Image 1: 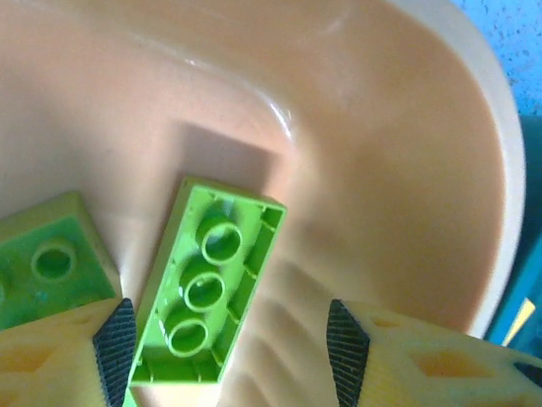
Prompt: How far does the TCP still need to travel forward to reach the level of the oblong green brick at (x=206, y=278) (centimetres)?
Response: 2.4

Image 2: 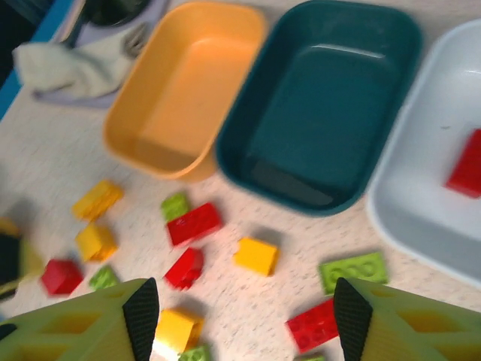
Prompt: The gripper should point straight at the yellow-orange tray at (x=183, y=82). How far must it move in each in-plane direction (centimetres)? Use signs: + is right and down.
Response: [-9.1, -1.3]

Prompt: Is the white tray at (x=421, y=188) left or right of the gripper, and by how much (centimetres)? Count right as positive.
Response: +18.8

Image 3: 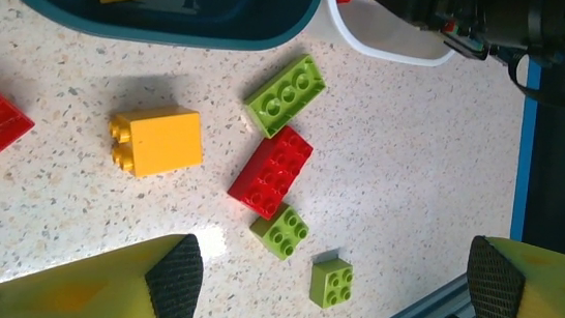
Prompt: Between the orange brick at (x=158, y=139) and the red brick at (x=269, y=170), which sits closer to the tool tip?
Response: orange brick

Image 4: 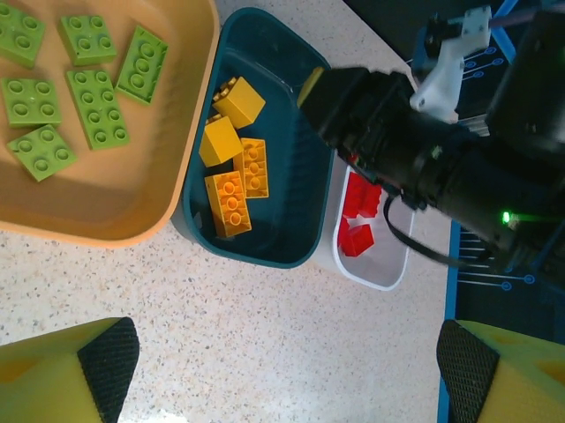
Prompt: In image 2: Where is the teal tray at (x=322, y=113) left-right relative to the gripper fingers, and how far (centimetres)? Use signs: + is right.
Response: +9.8

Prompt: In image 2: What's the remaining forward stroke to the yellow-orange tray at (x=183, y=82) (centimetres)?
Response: 39.8

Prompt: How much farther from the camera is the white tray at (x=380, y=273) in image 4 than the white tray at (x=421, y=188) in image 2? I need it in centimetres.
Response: 17.3

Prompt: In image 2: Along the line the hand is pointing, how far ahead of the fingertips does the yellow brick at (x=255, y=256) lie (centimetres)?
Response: 17.5

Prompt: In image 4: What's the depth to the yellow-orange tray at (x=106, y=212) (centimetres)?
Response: 29.3

